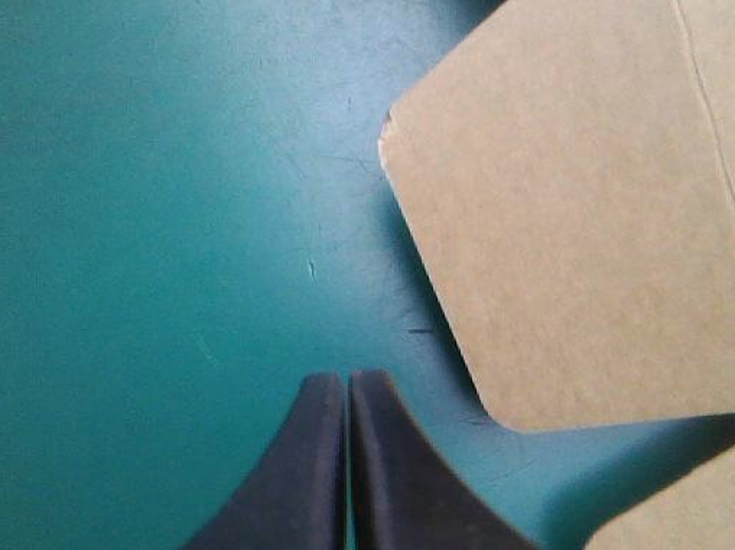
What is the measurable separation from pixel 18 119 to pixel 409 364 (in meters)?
0.191

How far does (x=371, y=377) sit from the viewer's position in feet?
0.375

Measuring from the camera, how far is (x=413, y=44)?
0.961ft

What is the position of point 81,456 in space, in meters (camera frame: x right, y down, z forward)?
(-0.113, 0.072, 0.284)

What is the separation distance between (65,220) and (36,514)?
11.7cm

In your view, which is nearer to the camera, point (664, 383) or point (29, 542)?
point (664, 383)

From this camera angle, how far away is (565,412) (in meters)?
0.227

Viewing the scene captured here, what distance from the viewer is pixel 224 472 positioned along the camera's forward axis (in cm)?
28.4

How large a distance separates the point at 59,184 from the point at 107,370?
0.260ft

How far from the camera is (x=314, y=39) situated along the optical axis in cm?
29.3

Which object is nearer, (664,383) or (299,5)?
(664,383)

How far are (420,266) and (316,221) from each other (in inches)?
1.81

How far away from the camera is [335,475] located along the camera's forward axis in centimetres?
9.2

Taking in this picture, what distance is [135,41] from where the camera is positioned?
29.3cm

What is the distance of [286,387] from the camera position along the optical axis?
286 mm

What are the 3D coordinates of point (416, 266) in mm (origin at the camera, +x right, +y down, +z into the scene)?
(20, -4, 289)

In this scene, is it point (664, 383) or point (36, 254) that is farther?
point (36, 254)

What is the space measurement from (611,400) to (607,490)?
0.094m

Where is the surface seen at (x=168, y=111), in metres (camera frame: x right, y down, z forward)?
(-0.083, -0.068, 0.291)

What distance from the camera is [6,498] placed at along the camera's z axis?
0.283 metres

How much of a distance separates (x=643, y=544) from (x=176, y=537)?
17.6 cm
